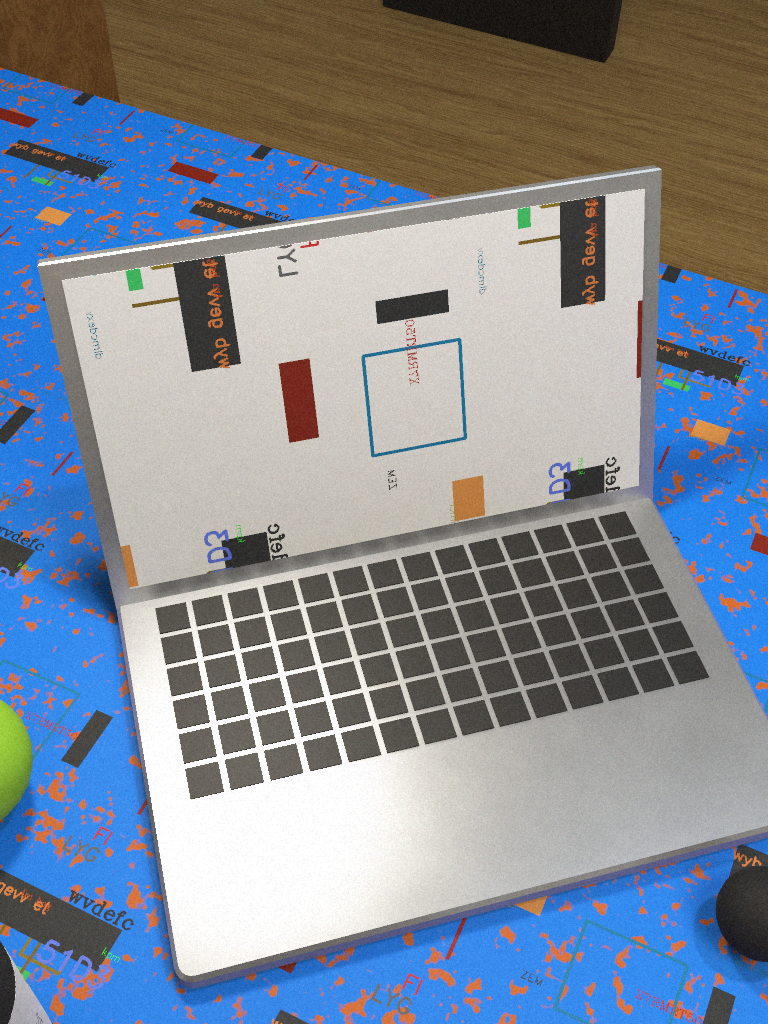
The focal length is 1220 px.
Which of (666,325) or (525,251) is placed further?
(666,325)

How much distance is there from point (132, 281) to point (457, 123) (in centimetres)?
162.9

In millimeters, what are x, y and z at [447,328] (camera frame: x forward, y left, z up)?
(610, -32, 92)

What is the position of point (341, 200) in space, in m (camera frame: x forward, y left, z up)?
(0.877, 0.031, 0.224)

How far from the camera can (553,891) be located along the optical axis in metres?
0.550

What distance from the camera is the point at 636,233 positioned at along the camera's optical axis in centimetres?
61.2

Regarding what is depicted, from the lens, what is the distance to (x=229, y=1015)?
0.519 m

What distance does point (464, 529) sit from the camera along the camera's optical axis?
0.668 m

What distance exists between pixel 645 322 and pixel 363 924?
331 millimetres

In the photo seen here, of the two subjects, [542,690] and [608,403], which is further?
[608,403]

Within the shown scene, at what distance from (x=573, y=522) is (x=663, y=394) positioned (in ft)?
0.437

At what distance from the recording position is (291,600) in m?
0.639

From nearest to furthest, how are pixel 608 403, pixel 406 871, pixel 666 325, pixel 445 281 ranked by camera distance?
pixel 406 871 → pixel 445 281 → pixel 608 403 → pixel 666 325

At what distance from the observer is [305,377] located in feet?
1.978

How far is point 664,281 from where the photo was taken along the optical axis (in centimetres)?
82.6

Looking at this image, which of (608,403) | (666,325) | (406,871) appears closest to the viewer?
(406,871)

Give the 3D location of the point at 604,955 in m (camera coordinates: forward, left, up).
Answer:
(0.538, -0.097, -0.195)

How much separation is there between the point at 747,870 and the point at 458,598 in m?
0.197

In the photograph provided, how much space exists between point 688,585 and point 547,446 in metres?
0.105

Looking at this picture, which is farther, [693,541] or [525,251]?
[693,541]

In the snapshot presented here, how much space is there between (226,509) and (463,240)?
7.08 inches

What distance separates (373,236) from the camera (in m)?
0.578

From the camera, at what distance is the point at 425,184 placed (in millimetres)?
1963
